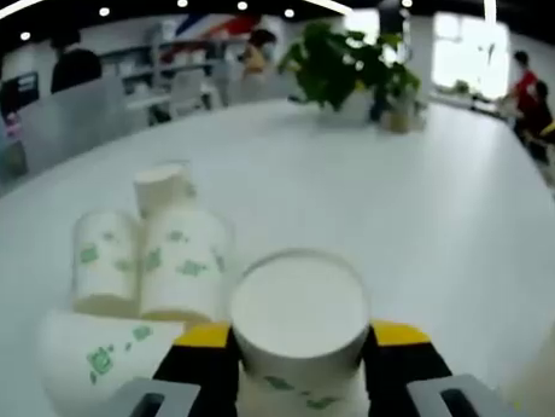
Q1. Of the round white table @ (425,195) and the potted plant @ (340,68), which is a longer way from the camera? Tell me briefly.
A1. Looks like the potted plant.

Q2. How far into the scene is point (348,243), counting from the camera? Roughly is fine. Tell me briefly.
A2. The camera is 245 mm from point (348,243).

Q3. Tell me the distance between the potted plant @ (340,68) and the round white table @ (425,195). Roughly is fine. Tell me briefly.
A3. That's roughly 400 mm.

